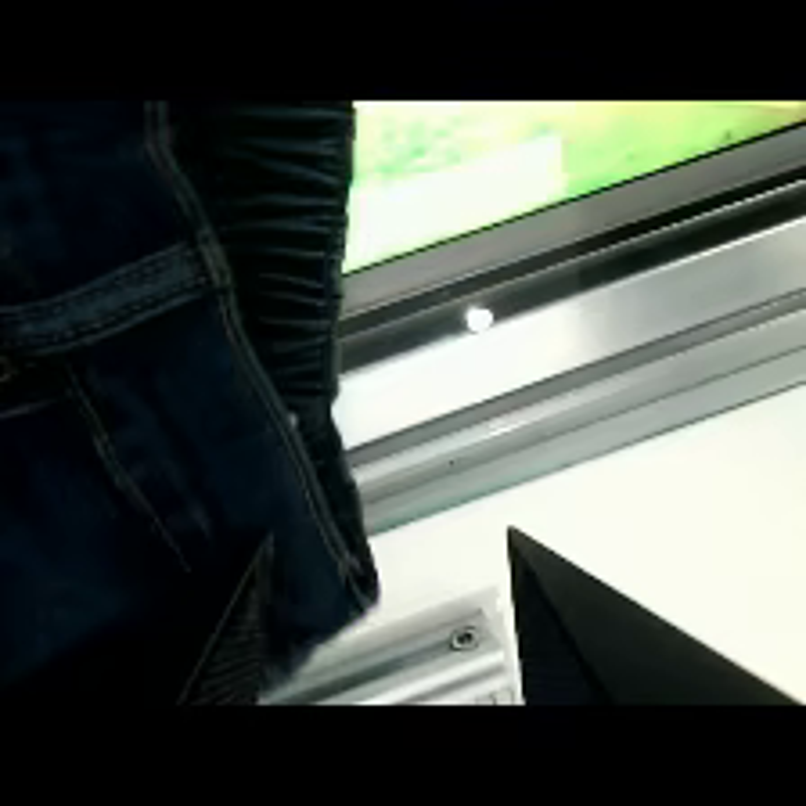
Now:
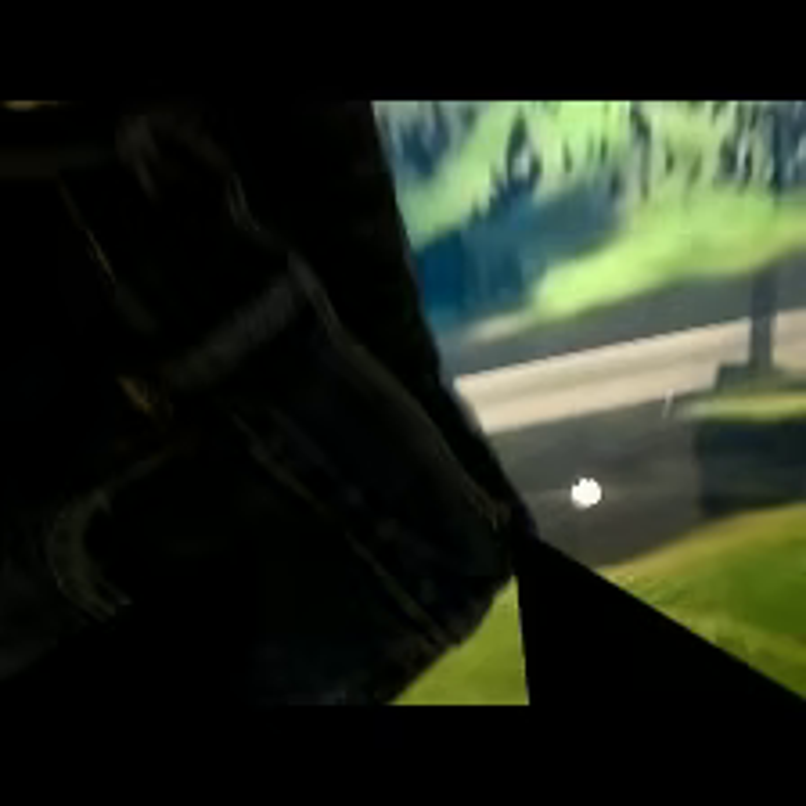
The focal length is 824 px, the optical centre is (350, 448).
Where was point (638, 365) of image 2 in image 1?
out of view
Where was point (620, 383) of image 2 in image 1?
out of view
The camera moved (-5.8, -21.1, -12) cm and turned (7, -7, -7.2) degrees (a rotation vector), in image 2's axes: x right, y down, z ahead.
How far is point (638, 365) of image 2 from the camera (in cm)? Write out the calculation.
In image 1: out of view, so can't triangulate
Depth: about 27.1 cm
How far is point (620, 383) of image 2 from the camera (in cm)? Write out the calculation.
In image 1: out of view, so can't triangulate
Depth: about 27.3 cm
